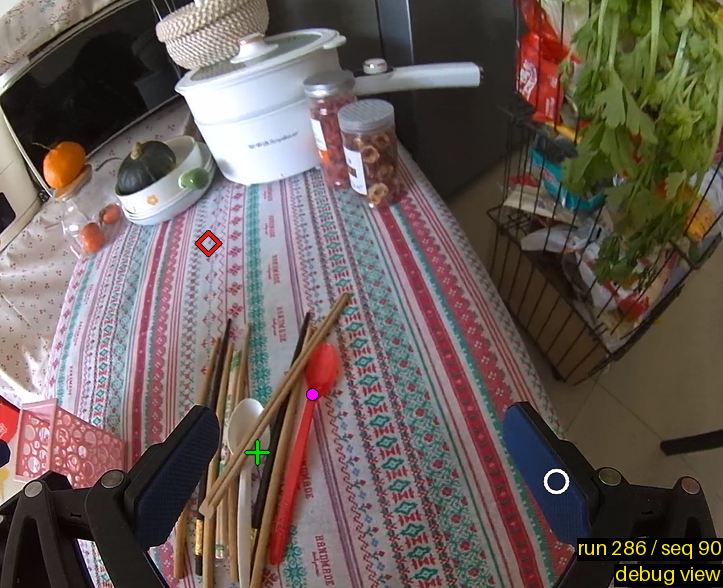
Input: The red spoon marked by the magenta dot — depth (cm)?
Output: 26.7 centimeters
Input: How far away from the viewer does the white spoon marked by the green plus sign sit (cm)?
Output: 24.2 centimeters
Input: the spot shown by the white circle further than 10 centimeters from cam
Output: nope
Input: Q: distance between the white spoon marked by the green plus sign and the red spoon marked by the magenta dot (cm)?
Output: 6.7 centimeters
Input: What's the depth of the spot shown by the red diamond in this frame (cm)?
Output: 40.3 centimeters
